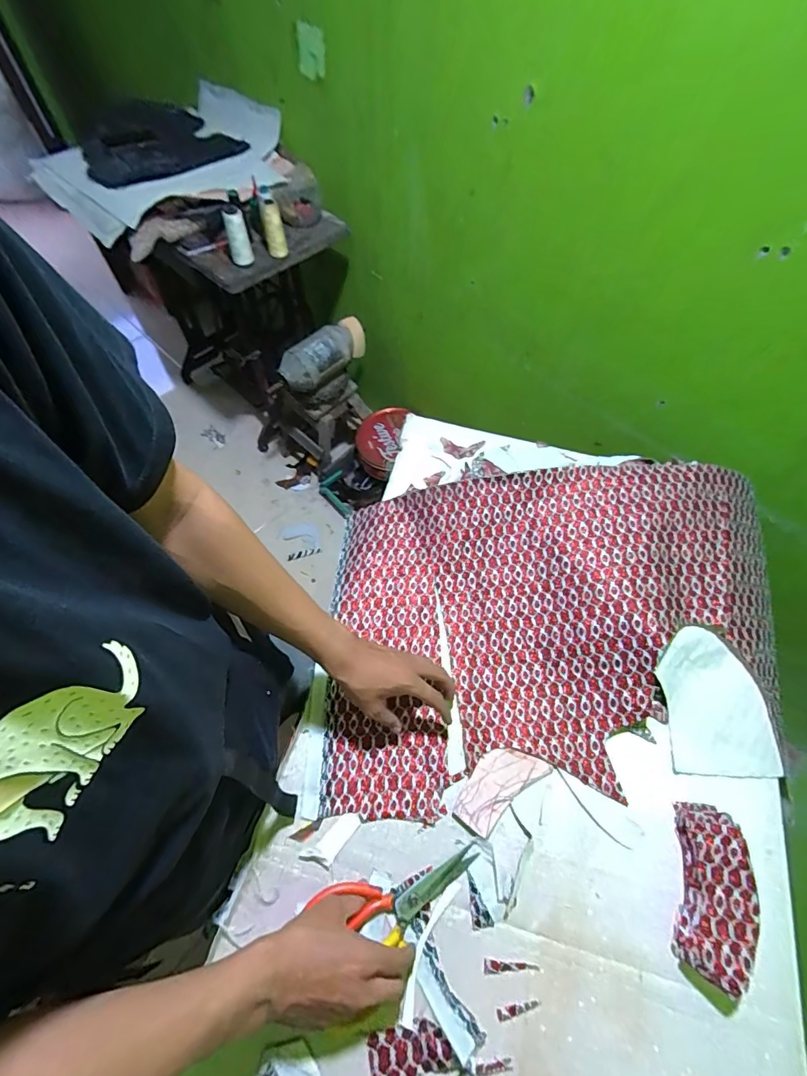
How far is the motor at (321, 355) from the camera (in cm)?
130.0
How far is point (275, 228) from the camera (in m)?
1.03
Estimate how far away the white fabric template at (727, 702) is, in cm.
57.7
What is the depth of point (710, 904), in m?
0.46
